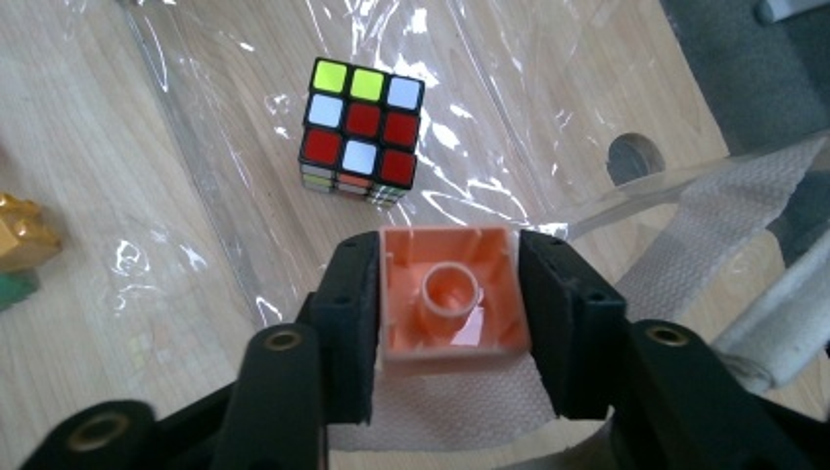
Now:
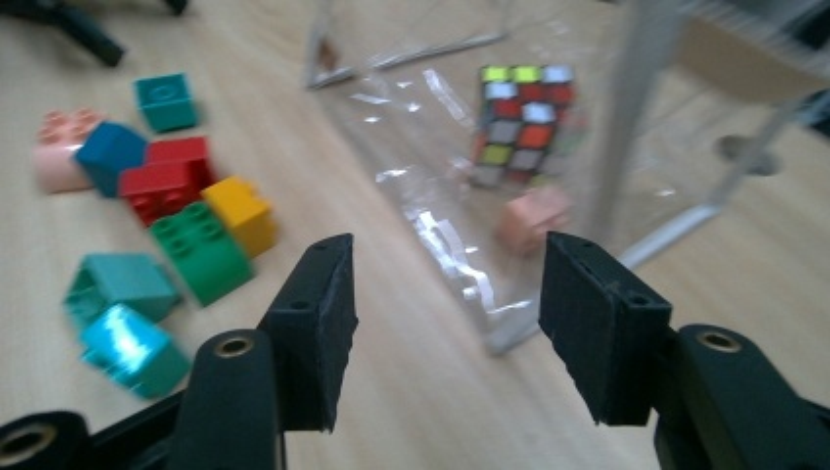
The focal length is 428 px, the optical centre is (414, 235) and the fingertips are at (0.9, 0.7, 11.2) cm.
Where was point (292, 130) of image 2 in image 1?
[95, 87]
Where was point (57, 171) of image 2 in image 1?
out of view
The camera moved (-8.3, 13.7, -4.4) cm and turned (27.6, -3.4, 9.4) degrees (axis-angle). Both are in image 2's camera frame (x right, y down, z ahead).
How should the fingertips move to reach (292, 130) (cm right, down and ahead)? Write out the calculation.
In image 1: (95, 87)
Lens distortion: small
Corrected for the turn = (95, 87) rotated by (-27.6, 3.4, -9.4) degrees = (136, 349)
Shift in y = 349 - 130 = 219 px
Pixels from centre = 349 - 235 = 114 px
Depth = (focal length * move down - pixels from centre * move ahead) / shift = (428 * 13.7 - 114 * (-4.4)) / 219 = (5863.6 - (-501.6)) / 219 = 6365.2 / 219 = 29.1 cm
Right of the camera = (x - centre x) * depth / focal length = (292 - 414) * 29.1 / 428 = -8.3 cm
Down from the camera = (y - centre y) * depth / focal length = (130 - 235) * 29.1 / 428 = -7.1 cm
Offset = (right, down, depth) - fingertips = (-8.3, -7.1, 29.1) - (0.9, 0.7, 11.2) = (-9.2, -7.8, 17.9) cm
Between the fingers? no
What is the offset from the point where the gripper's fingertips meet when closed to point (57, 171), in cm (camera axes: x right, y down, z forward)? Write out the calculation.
In image 1: out of view, so can't triangulate
Depth ~ 24.0 cm
Right of the camera ~ -20.2 cm
Down from the camera ~ -3.6 cm
Offset = (right, down, depth) - fingertips = (-20.2, -3.6, 24.0) - (0.9, 0.7, 11.2) = (-21.1, -4.3, 12.8) cm
Between the fingers? no
